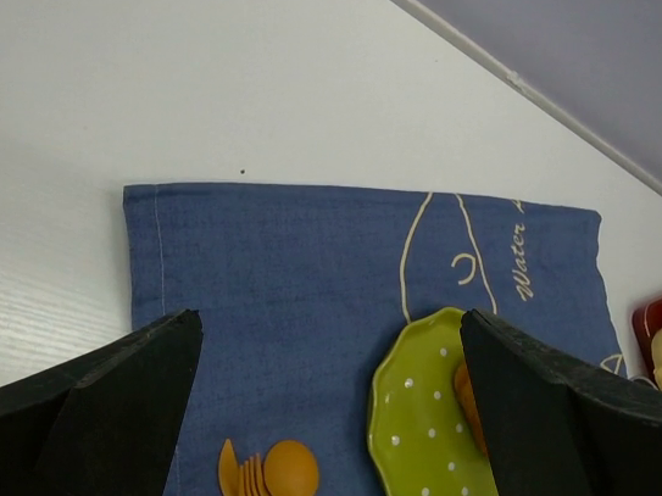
Say the depth of the spot at (14,330). Roughly is fine. -> 28 cm
How far is the spot at (218,174) away from the spot at (165,457)? Roughly is fine. -> 28 cm
Find the distance between the spot at (218,174) and the camera. Roughly is fine. -> 37 cm
Report the depth value at the spot at (165,457). Roughly is fine. -> 12 cm
